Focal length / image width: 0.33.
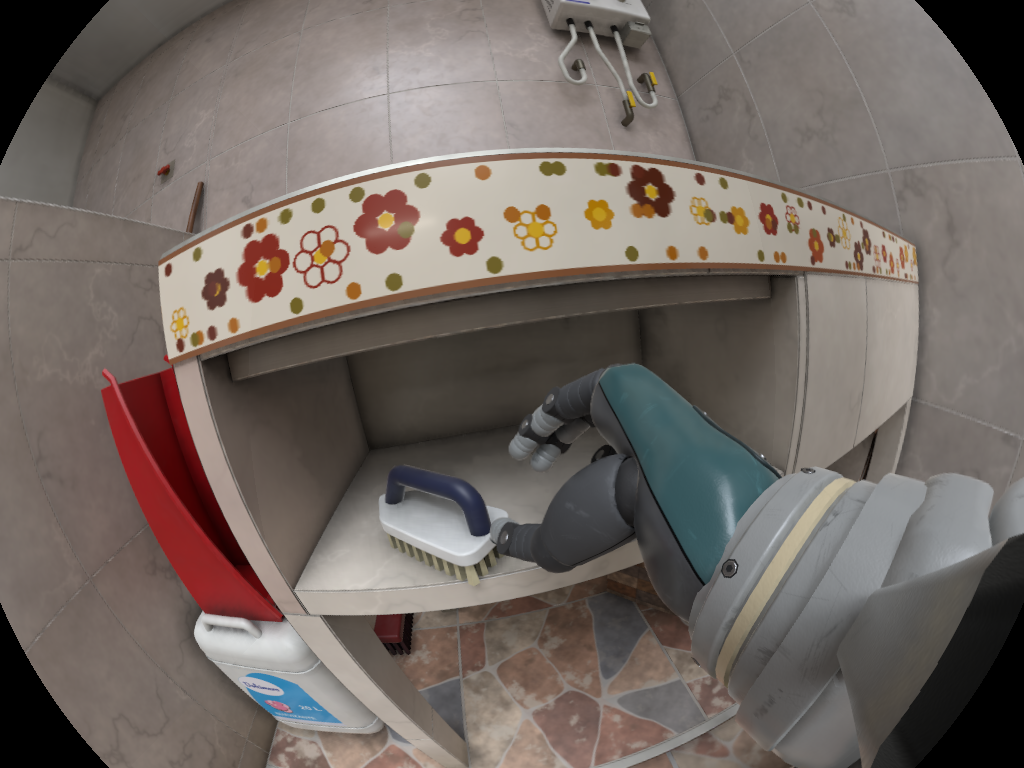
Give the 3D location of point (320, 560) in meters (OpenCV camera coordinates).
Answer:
(-0.162, 0.149, 0.224)

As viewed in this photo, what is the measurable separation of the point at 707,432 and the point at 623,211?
13.9cm

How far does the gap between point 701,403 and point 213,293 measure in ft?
1.57

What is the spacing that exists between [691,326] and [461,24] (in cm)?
112.1

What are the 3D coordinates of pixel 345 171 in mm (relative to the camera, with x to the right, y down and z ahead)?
(-428, -546, 667)

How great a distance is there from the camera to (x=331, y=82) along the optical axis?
0.58 meters

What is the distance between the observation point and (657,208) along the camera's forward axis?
0.17 metres

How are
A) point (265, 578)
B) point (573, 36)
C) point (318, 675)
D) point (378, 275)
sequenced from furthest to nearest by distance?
point (573, 36) > point (318, 675) > point (265, 578) > point (378, 275)

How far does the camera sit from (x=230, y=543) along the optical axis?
0.43 meters

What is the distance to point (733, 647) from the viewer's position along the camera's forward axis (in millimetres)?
40

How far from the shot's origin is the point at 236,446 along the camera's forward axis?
17.3 centimetres

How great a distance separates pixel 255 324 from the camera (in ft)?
0.48

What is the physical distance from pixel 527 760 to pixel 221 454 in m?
0.69

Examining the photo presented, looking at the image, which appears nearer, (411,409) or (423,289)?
(423,289)

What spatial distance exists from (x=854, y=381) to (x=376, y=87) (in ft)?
3.88

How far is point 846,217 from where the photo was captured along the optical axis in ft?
0.64

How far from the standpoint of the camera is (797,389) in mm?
219

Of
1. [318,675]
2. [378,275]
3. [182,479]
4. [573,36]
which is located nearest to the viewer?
[378,275]

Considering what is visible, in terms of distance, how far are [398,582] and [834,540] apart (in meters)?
0.25

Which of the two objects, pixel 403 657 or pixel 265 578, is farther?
pixel 403 657

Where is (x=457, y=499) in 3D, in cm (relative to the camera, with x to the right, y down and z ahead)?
(-3.4, 7.3, 20.2)

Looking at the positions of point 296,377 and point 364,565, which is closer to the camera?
point 364,565

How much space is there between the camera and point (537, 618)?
70.1 centimetres
